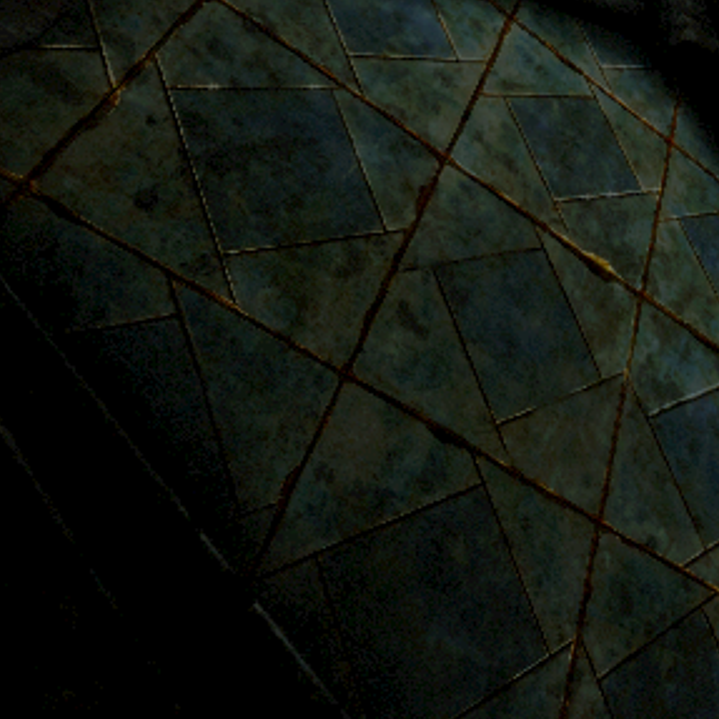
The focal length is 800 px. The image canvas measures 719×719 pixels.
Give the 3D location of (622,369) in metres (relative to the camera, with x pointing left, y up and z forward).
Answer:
(-0.95, -0.04, 2.80)

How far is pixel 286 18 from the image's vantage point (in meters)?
2.68

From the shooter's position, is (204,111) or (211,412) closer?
(211,412)

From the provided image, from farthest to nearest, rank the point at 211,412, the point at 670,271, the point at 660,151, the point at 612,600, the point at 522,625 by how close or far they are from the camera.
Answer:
the point at 660,151, the point at 670,271, the point at 612,600, the point at 522,625, the point at 211,412

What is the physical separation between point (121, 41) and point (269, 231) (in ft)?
2.30

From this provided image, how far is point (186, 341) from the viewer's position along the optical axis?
2.17m

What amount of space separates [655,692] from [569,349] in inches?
41.9

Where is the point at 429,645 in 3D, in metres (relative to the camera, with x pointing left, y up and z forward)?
(-0.20, -0.71, 2.17)

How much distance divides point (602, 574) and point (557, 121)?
1755 millimetres

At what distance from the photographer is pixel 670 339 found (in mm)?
2961

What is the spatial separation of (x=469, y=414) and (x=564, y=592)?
1.90 ft

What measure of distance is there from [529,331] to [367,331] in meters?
0.61

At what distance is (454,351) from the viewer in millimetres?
2511

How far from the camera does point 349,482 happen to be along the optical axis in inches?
87.6

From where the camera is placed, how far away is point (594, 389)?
2707mm

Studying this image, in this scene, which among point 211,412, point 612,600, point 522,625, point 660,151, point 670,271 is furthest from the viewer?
point 660,151

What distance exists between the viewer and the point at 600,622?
240cm

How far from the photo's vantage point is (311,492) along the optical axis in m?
2.17

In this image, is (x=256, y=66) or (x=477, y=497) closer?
(x=477, y=497)

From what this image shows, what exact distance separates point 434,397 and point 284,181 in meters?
0.79

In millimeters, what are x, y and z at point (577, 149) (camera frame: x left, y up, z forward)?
(-893, 864, 3116)

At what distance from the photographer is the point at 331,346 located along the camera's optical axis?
2336 mm

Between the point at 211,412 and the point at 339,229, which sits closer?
the point at 211,412
